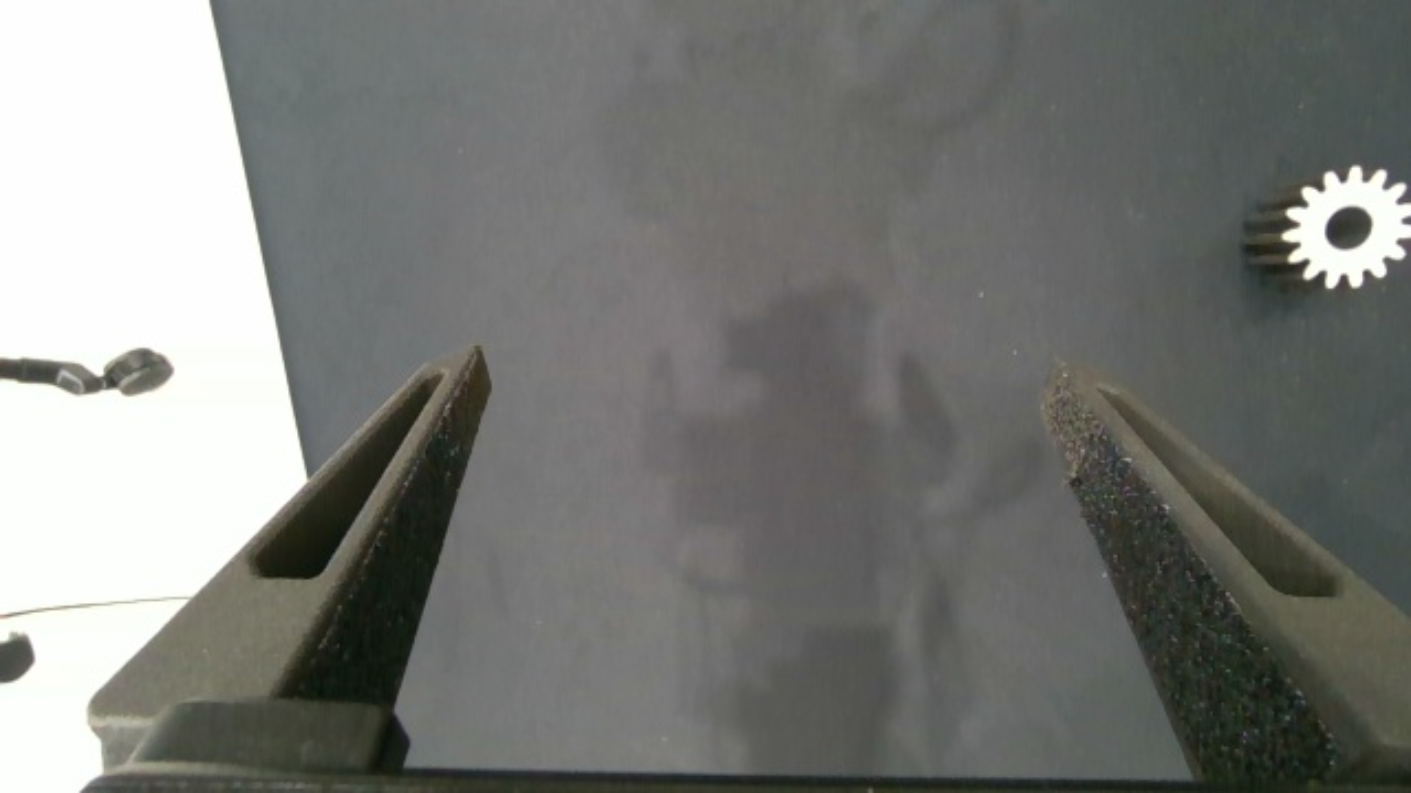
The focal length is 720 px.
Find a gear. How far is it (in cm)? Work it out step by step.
Position in the image: (1295, 234)
Opposite edges: (1328, 172), (1328, 287)
Size in the image = 287 - 172 = 115 px
Physical size ≈ 4.1 cm
Depth = focal length · physical size / size in the image = 720 · 4.1 / 115 = 25.7 cm
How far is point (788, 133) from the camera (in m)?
0.30
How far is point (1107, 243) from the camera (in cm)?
29.0
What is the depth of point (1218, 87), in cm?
27.7
